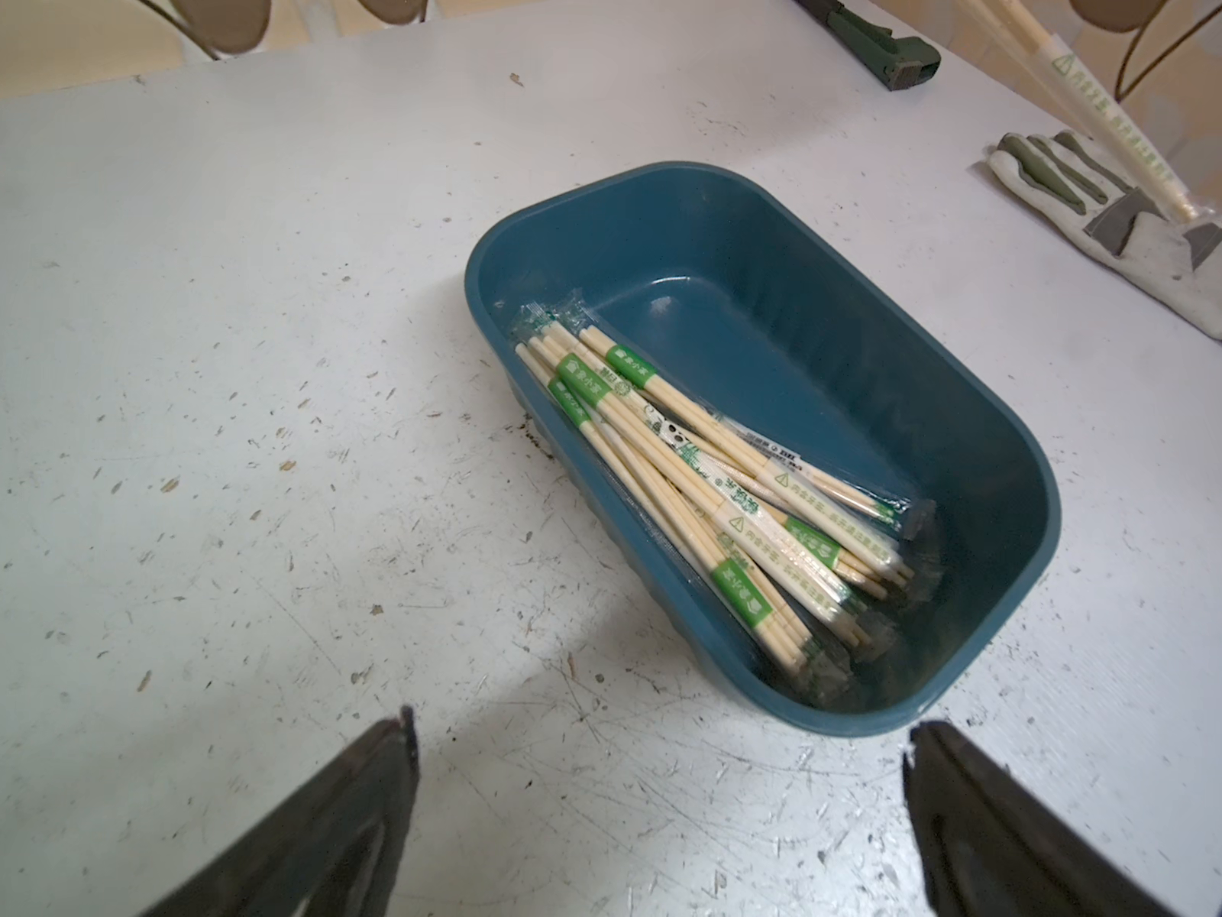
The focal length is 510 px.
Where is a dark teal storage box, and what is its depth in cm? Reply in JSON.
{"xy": [699, 269], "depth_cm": 32.8}
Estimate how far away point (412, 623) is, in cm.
20.8
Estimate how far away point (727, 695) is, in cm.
20.8
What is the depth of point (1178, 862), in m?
0.20
